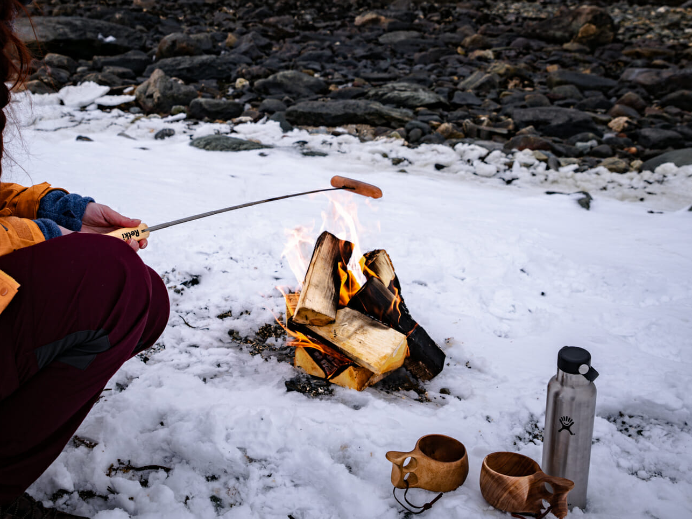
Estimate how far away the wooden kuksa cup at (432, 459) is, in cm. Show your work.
Endpoints: (386, 457), (468, 458)
True size ≈ 27.7 cm
Apparent size = √((468 − 386)² + (458 − 457)²) = 82 px
Focal length ≈ 590 px
Distance from the camera = focal length × true size ÷ apparent size = 590 × 27.7 ÷ 82 = 199.3 cm
